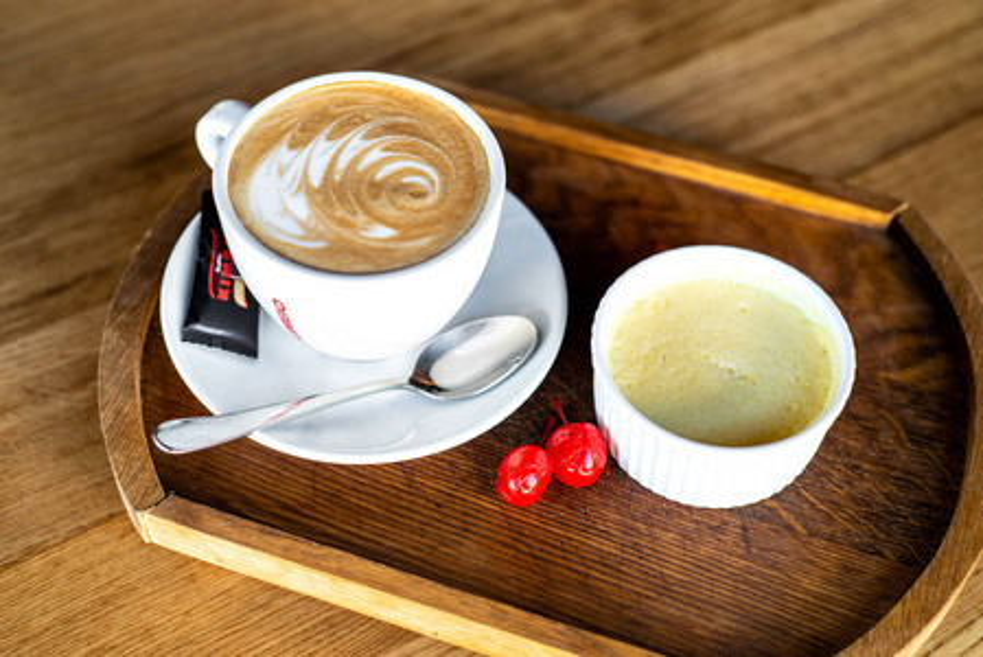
Along the camera's viewing axis, the red candied cherry @ x=576, y=452 is 21.0 in out.
Measured in 3D, the distance from the red candied cherry @ x=576, y=452 to the white ramekin @ x=692, y=456 is 1.7 in.
The camera is separated from the white ramekin by 20.2 in.
Between the metal teaspoon @ x=430, y=377 and the white coffee cup @ x=353, y=294, the distance is 2.3 in.
